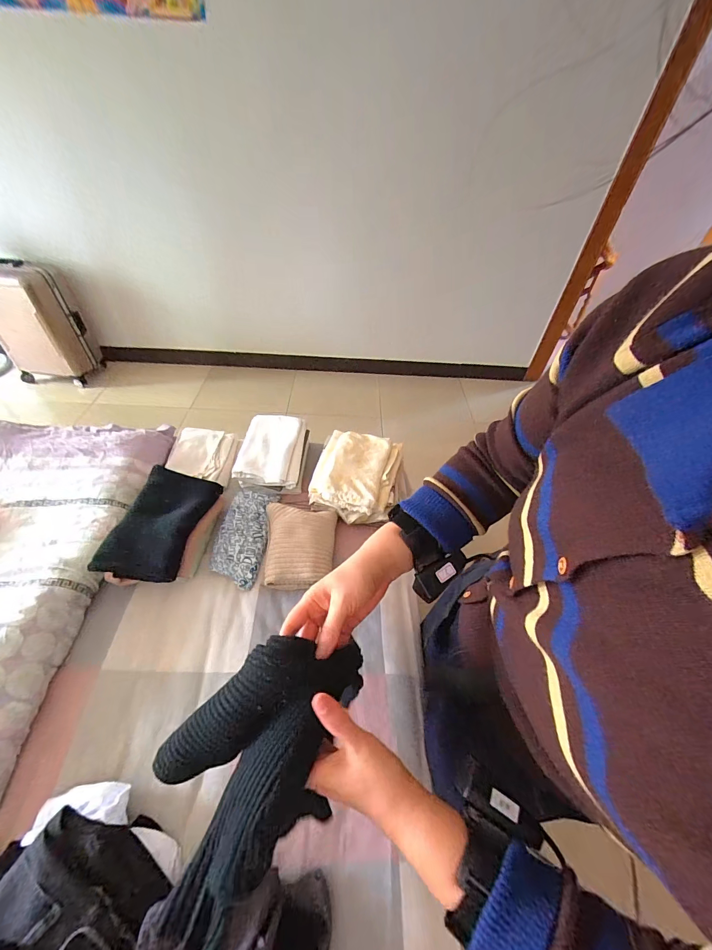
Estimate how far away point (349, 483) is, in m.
1.018
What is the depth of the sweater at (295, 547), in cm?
96.0
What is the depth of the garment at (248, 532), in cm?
97.7
